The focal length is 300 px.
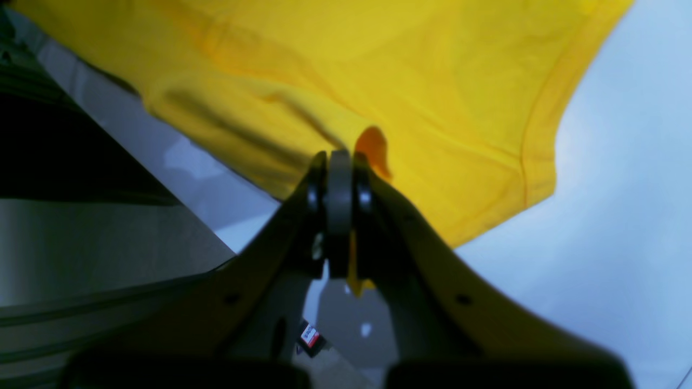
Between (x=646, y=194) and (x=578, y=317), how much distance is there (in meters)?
0.075

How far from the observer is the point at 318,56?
0.762 feet

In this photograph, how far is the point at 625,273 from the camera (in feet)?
0.514

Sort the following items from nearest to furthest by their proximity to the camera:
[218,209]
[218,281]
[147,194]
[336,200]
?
[218,281]
[336,200]
[218,209]
[147,194]

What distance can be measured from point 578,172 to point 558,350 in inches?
6.28

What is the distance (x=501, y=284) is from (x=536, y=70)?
13.3 cm

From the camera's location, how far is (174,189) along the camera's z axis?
281 mm

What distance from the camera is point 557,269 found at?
169 millimetres

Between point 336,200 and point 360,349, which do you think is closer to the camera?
point 336,200

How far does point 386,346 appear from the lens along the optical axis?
0.642 ft

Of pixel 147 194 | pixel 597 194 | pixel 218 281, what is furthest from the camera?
pixel 147 194

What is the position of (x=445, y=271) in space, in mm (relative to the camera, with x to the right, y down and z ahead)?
(21, 17, 64)

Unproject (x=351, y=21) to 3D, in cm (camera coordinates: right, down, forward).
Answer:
(0.3, -13.1, 22.4)

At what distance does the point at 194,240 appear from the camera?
1179 millimetres

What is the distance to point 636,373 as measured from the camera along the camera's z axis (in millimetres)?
152

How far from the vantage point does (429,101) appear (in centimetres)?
20.6

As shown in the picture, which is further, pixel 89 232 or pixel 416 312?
pixel 89 232

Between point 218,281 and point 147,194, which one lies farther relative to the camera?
point 147,194

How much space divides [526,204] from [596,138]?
0.169 ft

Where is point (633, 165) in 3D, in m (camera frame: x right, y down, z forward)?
(0.155, -0.016, 0.159)

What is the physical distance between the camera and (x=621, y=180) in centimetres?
16.0

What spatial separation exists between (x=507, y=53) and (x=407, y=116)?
7.2cm
